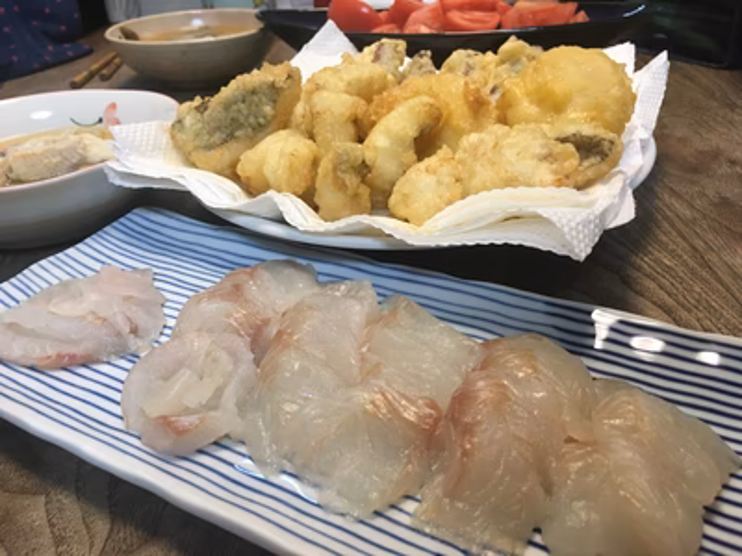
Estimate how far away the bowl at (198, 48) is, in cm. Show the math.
Edge pixels: (112, 47), (271, 39)
Real span ≈ 13.7 cm
Span in the image = √((271 − 112)² + (47 − 39)²) = 159 px
Focal length ≈ 620 px
Depth = focal length × real span / span in the image = 620 × 13.7 / 159 = 53.4 cm
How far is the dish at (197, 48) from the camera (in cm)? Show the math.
Edge pixels: (117, 55), (271, 40)
Real span ≈ 13.2 cm
Span in the image = √((271 − 117)² + (55 − 40)²) = 155 px
Depth = focal length × real span / span in the image = 620 × 13.2 / 155 = 52.8 cm
